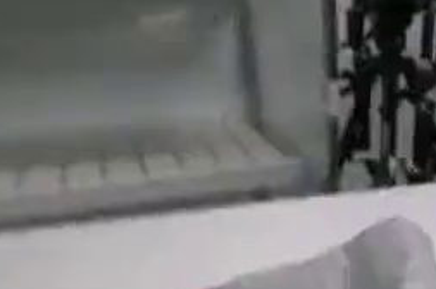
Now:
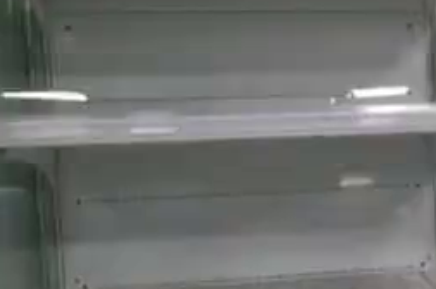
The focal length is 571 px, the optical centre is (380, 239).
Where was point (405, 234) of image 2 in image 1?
[205, 79]
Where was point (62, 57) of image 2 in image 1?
out of view
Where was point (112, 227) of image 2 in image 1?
out of view
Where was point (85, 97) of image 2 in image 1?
out of view
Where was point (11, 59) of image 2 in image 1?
out of view
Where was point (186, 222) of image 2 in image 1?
out of view
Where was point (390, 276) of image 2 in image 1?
[187, 129]
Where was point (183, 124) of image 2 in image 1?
out of view
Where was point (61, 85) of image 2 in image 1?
out of view
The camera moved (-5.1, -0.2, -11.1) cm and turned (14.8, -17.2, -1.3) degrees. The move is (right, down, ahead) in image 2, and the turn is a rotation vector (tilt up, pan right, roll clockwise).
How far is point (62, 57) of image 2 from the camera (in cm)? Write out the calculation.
In image 1: out of view, so can't triangulate
Estimated depth ≈ 127.7 cm
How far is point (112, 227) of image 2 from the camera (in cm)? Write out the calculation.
In image 1: out of view, so can't triangulate
Estimated depth ≈ 130.4 cm
